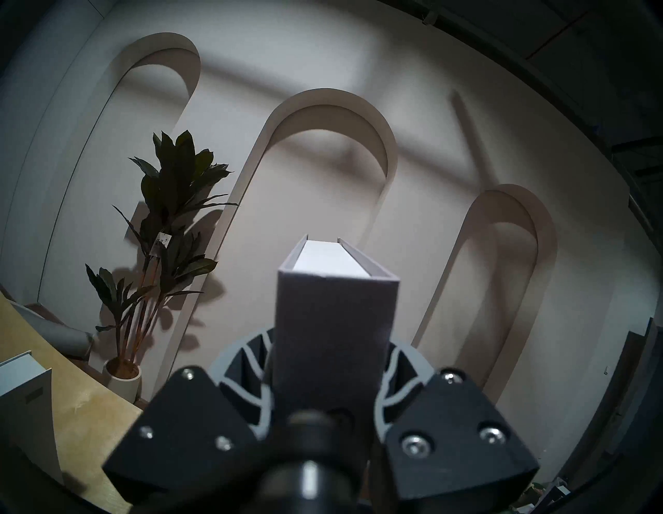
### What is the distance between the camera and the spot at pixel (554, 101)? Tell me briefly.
Somewhere near 1.49 m.

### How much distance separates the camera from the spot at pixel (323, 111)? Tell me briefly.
1.58 m from the camera.

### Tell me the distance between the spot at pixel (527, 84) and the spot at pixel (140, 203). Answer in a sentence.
They're about 2.71 m apart.

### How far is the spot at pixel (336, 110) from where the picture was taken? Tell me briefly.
1.58 m.

